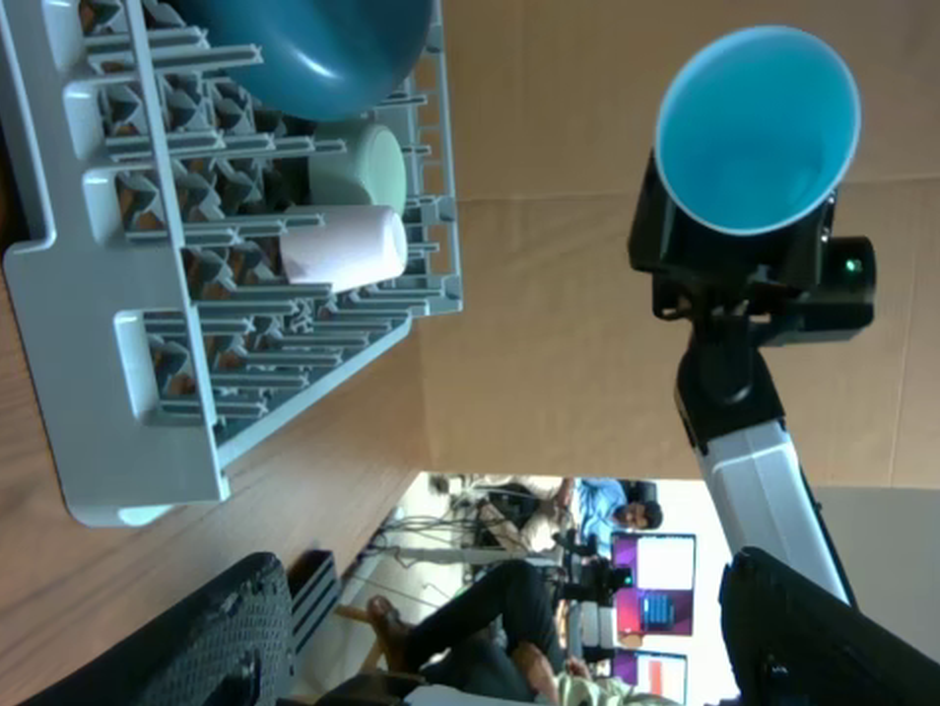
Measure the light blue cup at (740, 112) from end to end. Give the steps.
Actual span: about 7.9 cm
Edges: (689, 61), (824, 196)
Apparent span = sqrt((824 - 689)^2 + (196 - 61)^2) = 191 px
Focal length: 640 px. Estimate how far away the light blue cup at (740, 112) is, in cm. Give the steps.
Distance from the camera = focal length * actual span / apparent span = 640 * 7.9 / 191 = 26.5 cm
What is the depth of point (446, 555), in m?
3.046
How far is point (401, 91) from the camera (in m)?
0.716
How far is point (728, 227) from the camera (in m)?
0.289
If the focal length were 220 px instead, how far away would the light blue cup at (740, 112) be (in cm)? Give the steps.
Distance from the camera = focal length * actual span / apparent span = 220 * 7.9 / 191 = 9.1 cm
